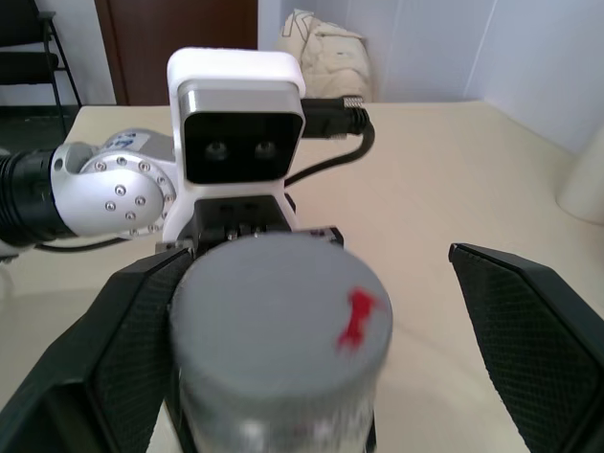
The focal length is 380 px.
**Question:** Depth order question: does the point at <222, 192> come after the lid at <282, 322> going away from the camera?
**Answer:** yes

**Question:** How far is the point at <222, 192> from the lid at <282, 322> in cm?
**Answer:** 9.6 cm

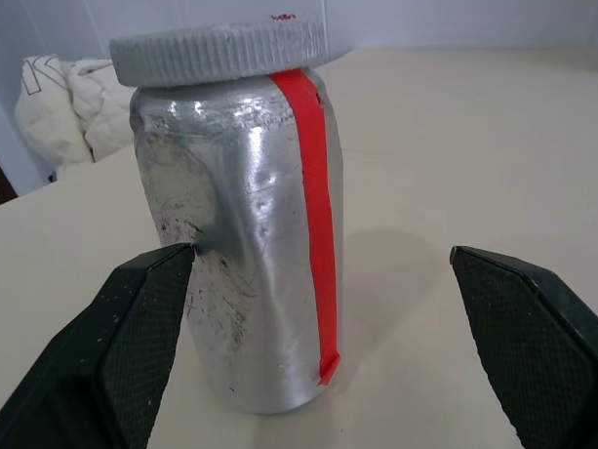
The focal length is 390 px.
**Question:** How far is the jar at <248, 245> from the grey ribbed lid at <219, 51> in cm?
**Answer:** 4.4 cm

